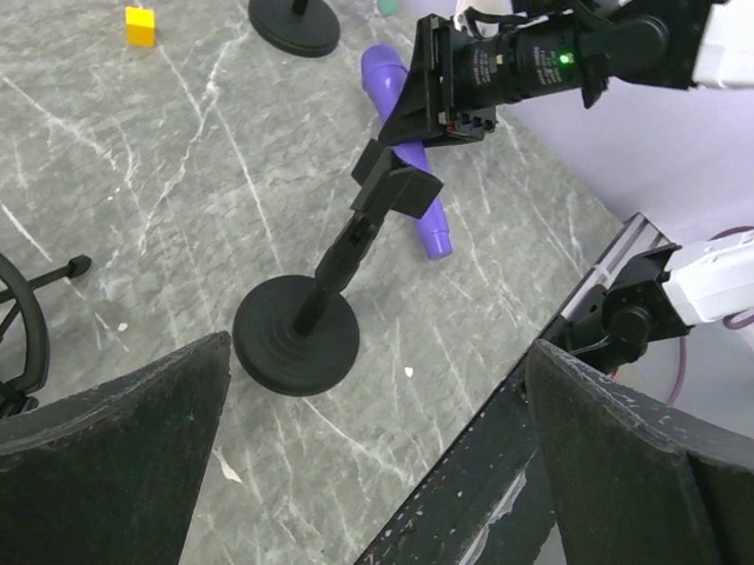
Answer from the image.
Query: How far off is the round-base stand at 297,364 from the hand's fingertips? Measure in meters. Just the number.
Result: 0.289
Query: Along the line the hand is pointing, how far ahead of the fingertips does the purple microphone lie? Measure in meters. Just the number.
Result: 0.421
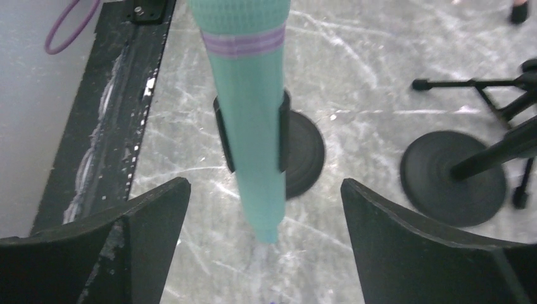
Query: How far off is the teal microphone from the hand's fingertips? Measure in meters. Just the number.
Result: 0.082
